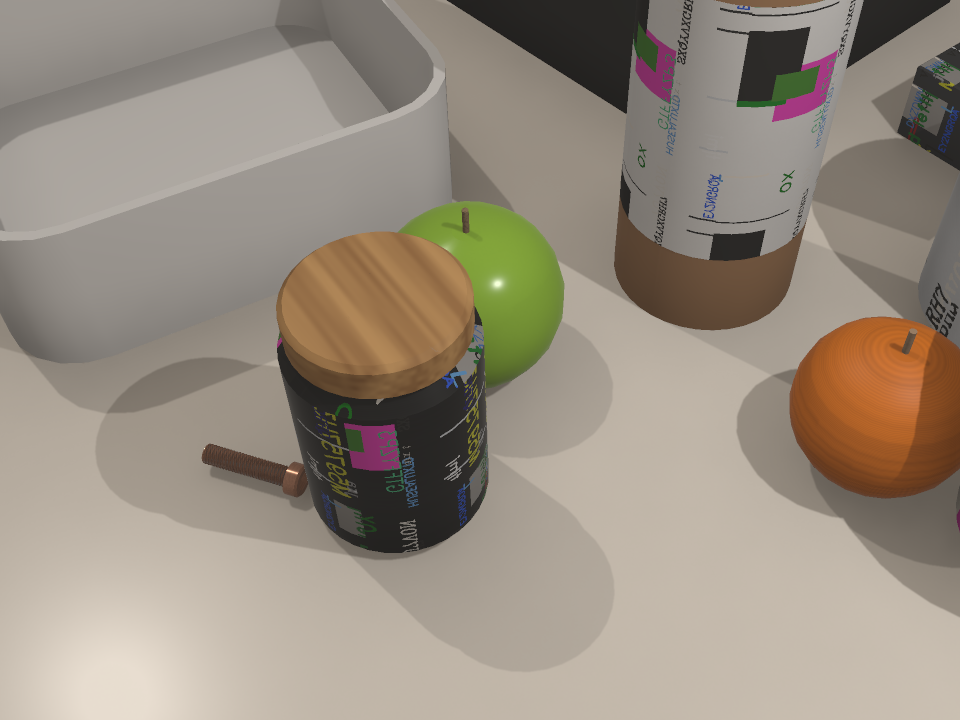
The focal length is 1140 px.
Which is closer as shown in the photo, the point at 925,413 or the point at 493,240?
the point at 925,413

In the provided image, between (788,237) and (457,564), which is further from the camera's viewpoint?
(788,237)

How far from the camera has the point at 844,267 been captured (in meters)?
0.490

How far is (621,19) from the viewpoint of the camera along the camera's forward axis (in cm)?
53.0

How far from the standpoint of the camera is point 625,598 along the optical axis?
1.276ft

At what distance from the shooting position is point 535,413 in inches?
17.41

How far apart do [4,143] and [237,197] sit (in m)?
0.184

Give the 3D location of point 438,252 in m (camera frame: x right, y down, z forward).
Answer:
(-0.013, -0.034, 0.356)

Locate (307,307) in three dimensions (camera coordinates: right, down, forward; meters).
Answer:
(-0.052, -0.016, 0.342)

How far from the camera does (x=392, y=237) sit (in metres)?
0.361

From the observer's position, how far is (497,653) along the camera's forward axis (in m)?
0.377

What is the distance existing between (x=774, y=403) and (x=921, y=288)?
84 mm

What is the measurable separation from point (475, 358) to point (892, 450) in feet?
0.467

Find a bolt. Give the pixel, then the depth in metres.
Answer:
[258, 468], 0.417 metres

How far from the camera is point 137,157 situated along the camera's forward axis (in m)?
0.546

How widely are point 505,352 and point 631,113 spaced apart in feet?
0.333

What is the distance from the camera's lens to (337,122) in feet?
1.837
